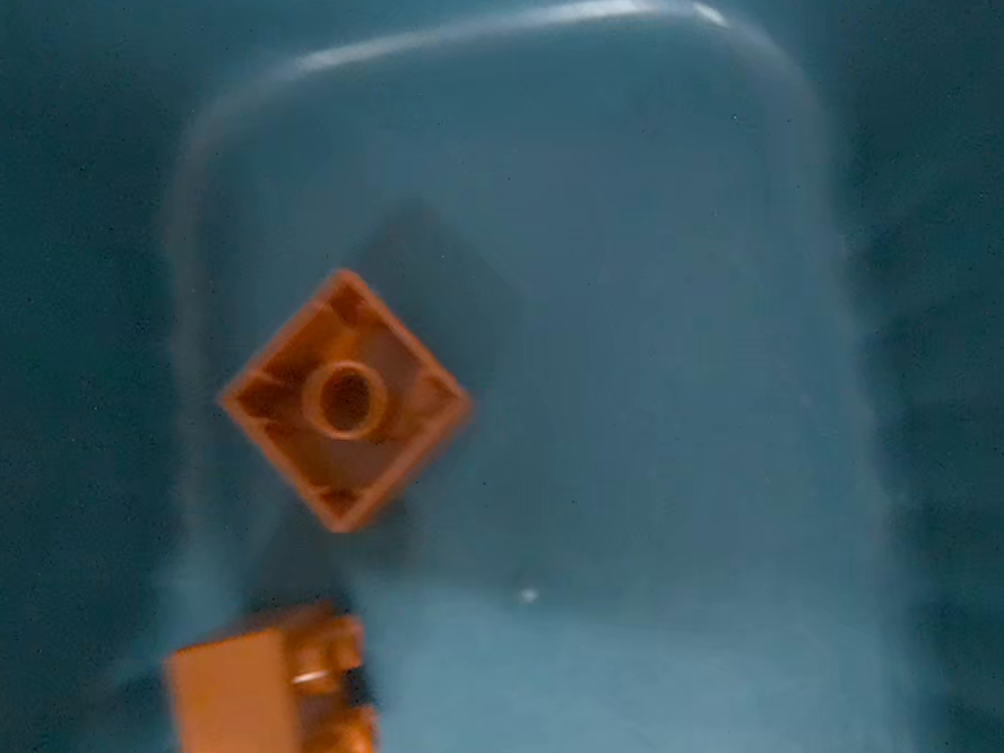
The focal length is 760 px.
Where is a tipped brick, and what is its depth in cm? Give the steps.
Position in the image: (248, 729)
Edges: (180, 745), (374, 716)
Apparent size = sqrt((374 - 180)**2 + (745 - 716)**2) = 196 px
Real size ~ 3.4 cm
Depth = focal length * real size / apparent size = 760 * 3.4 / 196 = 13.2 cm
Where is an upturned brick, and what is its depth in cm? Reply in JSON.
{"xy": [343, 401], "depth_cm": 14.0}
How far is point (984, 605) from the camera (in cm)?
11.8
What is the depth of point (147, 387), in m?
0.150
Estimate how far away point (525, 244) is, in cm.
15.3
